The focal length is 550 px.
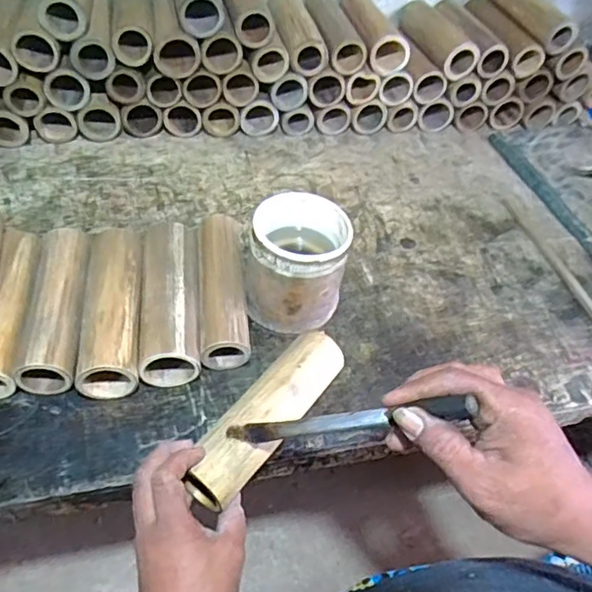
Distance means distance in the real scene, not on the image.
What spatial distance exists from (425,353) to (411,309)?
0.201ft

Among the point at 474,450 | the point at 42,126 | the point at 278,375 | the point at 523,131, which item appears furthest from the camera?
the point at 523,131

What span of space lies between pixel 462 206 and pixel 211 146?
0.369m

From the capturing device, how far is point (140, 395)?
529mm

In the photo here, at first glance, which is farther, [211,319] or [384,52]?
[384,52]

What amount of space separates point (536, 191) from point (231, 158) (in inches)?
17.68

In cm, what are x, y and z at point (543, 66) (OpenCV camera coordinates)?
(38.4, -35.7, 85.7)

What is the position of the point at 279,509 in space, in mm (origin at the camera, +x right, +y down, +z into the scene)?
(-29, 381, 987)

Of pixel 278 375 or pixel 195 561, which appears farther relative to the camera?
pixel 278 375

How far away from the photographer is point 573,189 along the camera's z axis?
80.2cm

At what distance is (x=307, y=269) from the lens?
1.709ft

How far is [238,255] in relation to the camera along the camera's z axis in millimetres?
605

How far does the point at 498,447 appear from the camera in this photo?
319 mm

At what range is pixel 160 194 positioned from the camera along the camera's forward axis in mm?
720

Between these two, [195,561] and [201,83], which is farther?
[201,83]

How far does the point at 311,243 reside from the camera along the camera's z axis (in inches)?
22.82

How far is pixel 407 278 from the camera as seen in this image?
0.662 meters

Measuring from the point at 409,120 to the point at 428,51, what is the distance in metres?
0.105

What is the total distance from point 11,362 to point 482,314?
493 millimetres

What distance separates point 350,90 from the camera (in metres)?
0.808

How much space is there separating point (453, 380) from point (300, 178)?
496 mm

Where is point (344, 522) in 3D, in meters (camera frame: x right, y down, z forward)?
(0.087, 0.403, 0.990)

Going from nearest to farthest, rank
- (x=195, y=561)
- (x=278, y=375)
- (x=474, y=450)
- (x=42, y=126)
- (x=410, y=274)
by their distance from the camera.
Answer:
1. (x=474, y=450)
2. (x=195, y=561)
3. (x=278, y=375)
4. (x=410, y=274)
5. (x=42, y=126)
